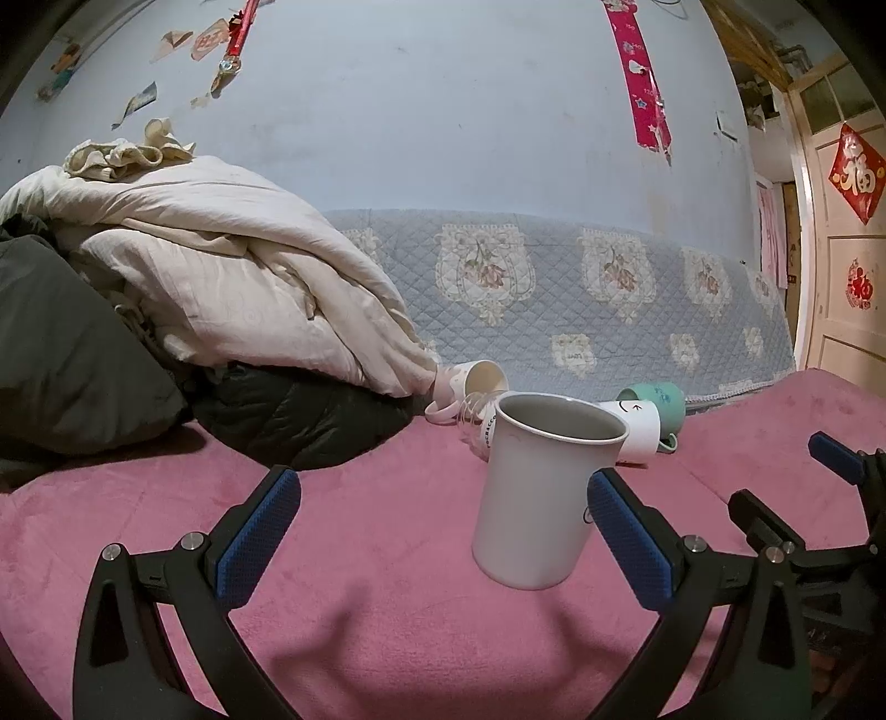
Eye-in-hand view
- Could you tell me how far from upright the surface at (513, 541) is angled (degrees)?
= 1
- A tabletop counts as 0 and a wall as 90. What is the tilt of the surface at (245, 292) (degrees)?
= 44
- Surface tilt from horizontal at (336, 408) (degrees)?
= 55
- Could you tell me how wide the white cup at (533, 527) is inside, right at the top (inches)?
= 3
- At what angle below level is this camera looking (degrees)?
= 10
